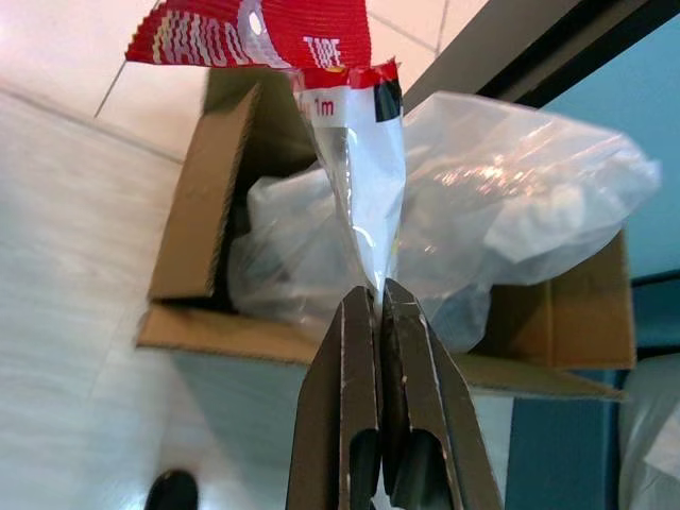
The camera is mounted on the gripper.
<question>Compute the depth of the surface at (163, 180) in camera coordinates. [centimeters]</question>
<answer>63.7 cm</answer>
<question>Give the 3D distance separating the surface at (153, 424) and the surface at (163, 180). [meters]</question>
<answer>0.342 m</answer>
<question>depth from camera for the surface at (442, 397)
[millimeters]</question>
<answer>71 mm</answer>
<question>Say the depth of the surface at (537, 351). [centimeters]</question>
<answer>52.2 cm</answer>
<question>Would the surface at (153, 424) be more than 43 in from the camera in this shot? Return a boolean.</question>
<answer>false</answer>
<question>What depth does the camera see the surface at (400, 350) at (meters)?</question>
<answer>0.077 m</answer>
